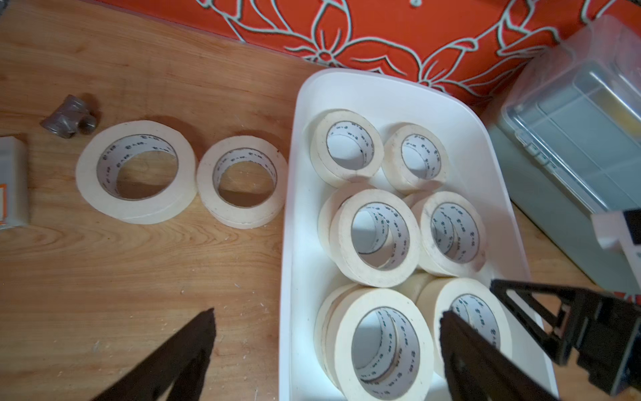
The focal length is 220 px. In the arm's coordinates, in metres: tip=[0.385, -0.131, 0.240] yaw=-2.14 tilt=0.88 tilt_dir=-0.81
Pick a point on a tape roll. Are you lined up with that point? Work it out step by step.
Tape roll: at (125, 139)
Going straight down, the gripper lands at: (284, 304)
Gap right in the picture ~ -0.196 m
Gap up in the picture ~ 0.170 m
Picture right, in the arm's axes = (cos(yaw), sin(yaw)) = (cos(-2.14), sin(-2.14)) = (-0.539, -0.842)
Picture up, in the arm's axes = (-sin(yaw), cos(yaw)) = (0.842, -0.539)
Move = gap right * picture right + gap up * picture up = -0.196 * (-0.539, -0.842) + 0.170 * (0.842, -0.539) = (0.249, 0.073) m
Goal = tip + move = (0.385, -0.131) + (0.249, 0.073) = (0.634, -0.058) m
Distance to move = sqrt(0.249**2 + 0.073**2) = 0.259 m
Lined up (within 0.02 m)? 0.259 >= 0.02, so no
